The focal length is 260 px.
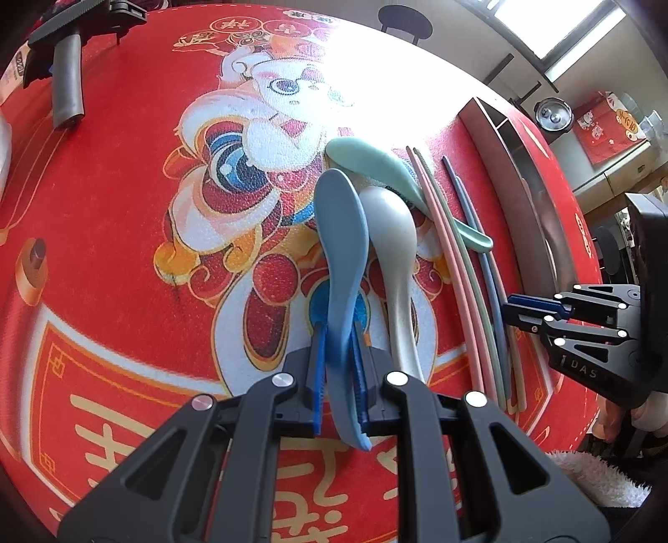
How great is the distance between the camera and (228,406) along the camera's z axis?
2.74 inches

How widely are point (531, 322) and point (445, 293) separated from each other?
74mm

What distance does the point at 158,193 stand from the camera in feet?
0.401

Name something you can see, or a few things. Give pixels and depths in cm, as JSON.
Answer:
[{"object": "white spoon", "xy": [395, 259], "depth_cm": 14.5}, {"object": "mint green spoon", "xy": [375, 166], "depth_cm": 16.4}, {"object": "blue spoon", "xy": [340, 233], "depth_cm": 11.7}]

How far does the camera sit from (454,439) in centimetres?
6.1

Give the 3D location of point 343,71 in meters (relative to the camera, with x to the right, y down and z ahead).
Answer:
(0.011, -0.219, 0.225)

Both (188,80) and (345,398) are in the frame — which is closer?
(345,398)

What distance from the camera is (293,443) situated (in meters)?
0.107

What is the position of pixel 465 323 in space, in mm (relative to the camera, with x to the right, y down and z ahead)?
(89, 37, 156)

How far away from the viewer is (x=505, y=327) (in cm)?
18.0

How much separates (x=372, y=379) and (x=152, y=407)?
10.7 centimetres

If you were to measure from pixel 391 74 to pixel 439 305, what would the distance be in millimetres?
296

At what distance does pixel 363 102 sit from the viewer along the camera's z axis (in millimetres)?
211

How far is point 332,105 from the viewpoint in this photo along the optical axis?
0.637 ft

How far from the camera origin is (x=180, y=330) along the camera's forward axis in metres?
0.107

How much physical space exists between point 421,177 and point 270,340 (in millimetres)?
154

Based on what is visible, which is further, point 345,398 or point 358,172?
point 358,172

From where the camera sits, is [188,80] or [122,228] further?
[188,80]
